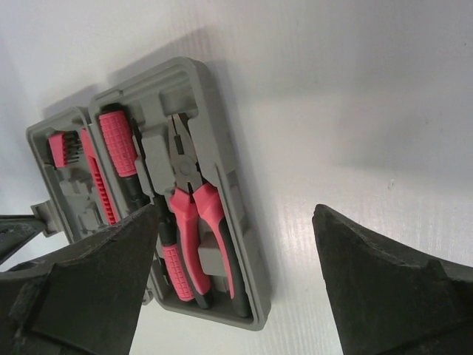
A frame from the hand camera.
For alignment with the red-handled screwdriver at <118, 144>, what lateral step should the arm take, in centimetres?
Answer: 9.5 centimetres left
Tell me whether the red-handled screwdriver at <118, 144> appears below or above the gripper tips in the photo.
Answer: above
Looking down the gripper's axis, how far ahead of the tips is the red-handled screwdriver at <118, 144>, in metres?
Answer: 0.087 metres
